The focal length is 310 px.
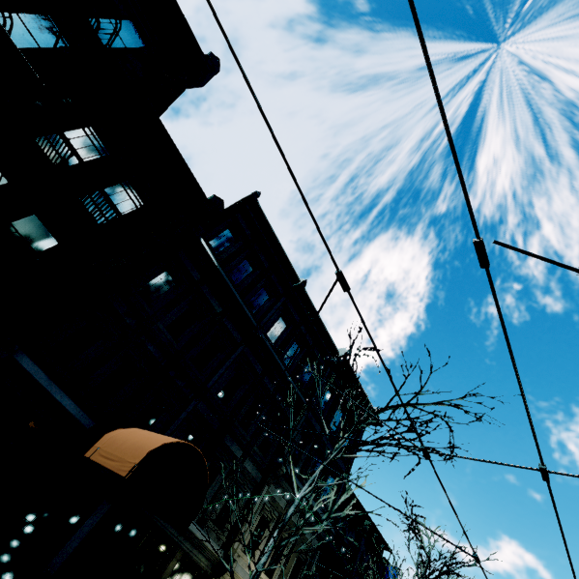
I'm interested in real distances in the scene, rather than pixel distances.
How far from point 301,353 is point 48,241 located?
11.7 meters

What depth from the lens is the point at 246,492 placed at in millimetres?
12425

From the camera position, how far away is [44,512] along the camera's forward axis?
781 centimetres

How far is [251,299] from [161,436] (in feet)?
26.4

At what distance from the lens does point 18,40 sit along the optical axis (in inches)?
349

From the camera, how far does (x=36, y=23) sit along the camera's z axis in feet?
30.3

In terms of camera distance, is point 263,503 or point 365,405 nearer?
point 263,503

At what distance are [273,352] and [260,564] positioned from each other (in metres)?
7.66

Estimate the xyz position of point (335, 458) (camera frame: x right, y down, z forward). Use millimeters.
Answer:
(1383, 5094, 9228)

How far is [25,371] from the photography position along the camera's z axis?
777 centimetres

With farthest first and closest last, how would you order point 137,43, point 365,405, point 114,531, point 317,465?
point 365,405 → point 317,465 → point 137,43 → point 114,531

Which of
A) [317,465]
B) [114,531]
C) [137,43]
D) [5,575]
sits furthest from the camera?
[317,465]

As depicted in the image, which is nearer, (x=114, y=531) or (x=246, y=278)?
(x=114, y=531)

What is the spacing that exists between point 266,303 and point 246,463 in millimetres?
6907

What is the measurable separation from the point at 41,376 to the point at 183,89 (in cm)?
1207

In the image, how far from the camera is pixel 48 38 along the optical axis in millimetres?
9440

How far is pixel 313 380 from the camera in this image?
1696cm

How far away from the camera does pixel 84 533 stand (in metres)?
8.34

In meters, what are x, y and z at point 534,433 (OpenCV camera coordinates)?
(2.56, 1.52, 3.21)

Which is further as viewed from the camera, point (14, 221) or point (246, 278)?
point (246, 278)

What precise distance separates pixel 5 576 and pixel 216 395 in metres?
6.65

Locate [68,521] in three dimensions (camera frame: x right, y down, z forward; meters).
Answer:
(-5.81, 6.09, 8.11)

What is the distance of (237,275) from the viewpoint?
14062 millimetres
